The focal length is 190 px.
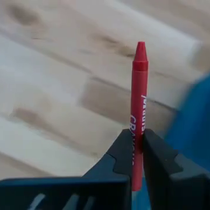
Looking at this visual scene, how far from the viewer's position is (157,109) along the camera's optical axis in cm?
22.6

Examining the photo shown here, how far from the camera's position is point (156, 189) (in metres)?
0.07

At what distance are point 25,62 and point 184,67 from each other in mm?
187

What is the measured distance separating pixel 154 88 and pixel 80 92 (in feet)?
0.29

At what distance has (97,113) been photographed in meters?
0.23

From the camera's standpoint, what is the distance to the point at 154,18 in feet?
0.73

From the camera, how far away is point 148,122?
0.23 m

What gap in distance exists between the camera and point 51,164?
0.23 meters

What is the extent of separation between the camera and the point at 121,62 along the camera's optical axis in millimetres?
224

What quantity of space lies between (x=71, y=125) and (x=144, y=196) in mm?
119

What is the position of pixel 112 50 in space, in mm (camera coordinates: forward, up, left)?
(224, 64, -9)

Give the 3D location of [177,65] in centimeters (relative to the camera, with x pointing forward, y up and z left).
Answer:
(22.4, 4.9, -8.8)

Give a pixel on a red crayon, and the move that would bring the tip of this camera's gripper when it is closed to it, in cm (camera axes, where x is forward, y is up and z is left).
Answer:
[138, 100], offset (-1.6, 2.1, 0.3)

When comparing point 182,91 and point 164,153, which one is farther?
point 182,91

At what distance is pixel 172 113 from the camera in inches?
8.88

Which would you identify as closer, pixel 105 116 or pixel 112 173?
pixel 112 173

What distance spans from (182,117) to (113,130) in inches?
3.37
